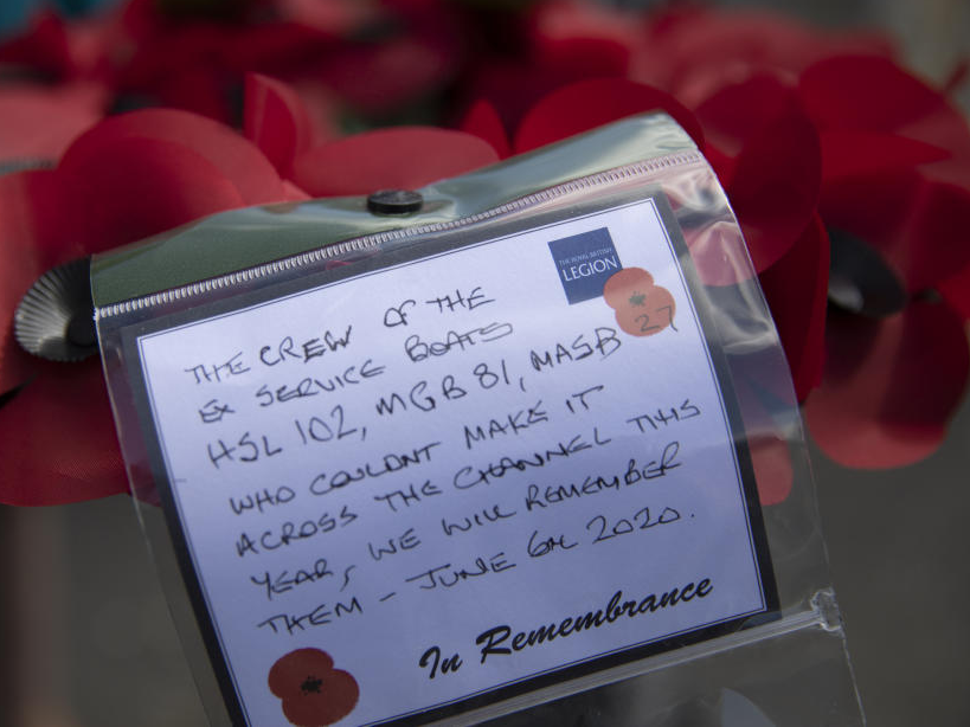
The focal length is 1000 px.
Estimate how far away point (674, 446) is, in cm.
17.4
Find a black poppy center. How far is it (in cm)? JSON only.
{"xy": [862, 278], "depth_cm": 20.6}
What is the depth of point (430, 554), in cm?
16.8
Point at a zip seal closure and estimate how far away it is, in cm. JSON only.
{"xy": [402, 236], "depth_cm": 17.9}
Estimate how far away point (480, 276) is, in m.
0.175
